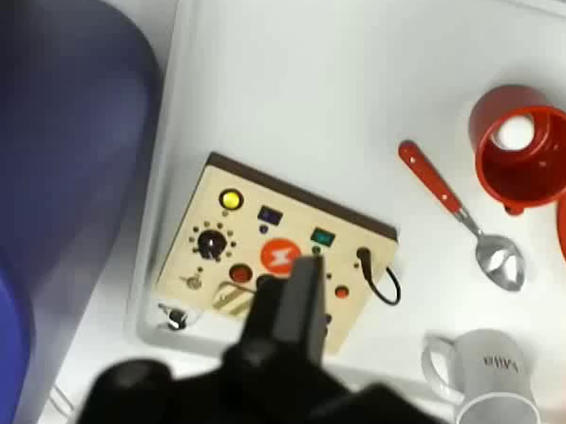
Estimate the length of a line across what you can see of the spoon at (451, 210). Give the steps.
Actual span ≈ 18.0 cm
Opposite edges: (400, 158), (524, 283)
Apparent span = √((524 - 400)² + (283 - 158)²) = 176 px
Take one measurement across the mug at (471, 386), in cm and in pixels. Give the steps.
Actual span ≈ 9.9 cm
Opposite edges: (439, 396), (529, 368)
Apparent span = √((529 - 439)² + (396 - 368)²) = 94 px
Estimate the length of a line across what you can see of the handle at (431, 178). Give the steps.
Actual span ≈ 8.7 cm
Opposite edges: (402, 143), (458, 211)
Apparent span = √((458 - 402)² + (211 - 143)²) = 88 px
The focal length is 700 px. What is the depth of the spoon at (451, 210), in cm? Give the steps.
Depth = focal length × actual span / apparent span = 700 × 18.0 / 176 = 71.6 cm
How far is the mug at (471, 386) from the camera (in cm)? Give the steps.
Depth = focal length × actual span / apparent span = 700 × 9.9 / 94 = 73.7 cm
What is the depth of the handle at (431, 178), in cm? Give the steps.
Depth = focal length × actual span / apparent span = 700 × 8.7 / 88 = 69.2 cm
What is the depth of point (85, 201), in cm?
39.3
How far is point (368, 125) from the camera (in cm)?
64.4
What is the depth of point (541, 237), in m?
0.703
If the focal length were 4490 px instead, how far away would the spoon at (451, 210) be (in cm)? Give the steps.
Depth = focal length × actual span / apparent span = 4490 × 18.0 / 176 = 459.2 cm
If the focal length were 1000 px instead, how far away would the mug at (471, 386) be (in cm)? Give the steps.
Depth = focal length × actual span / apparent span = 1000 × 9.9 / 94 = 105.3 cm
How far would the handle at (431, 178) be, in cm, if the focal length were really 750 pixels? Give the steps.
Depth = focal length × actual span / apparent span = 750 × 8.7 / 88 = 74.1 cm
